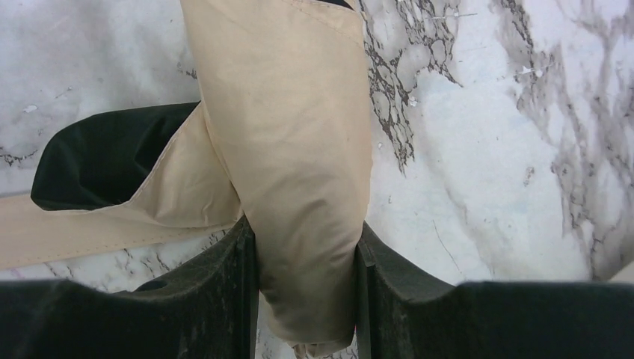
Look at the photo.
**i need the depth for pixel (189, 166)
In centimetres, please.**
12.5 cm

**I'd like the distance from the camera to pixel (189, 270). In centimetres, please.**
8.4 cm

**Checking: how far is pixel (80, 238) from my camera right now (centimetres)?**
14.3 cm

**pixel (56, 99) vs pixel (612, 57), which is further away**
Pixel (612, 57)

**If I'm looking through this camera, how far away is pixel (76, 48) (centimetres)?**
13.6 cm

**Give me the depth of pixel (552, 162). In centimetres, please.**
19.7 cm

